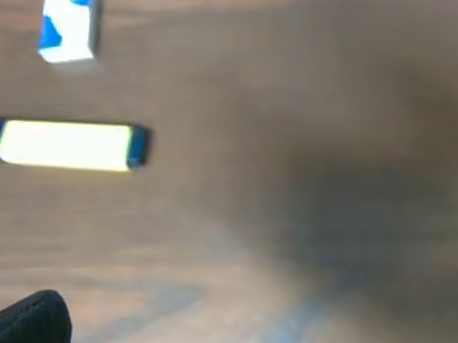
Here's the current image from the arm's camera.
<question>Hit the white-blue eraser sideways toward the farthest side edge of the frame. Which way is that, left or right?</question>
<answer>right</answer>
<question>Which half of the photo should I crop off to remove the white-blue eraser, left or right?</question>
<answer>left</answer>
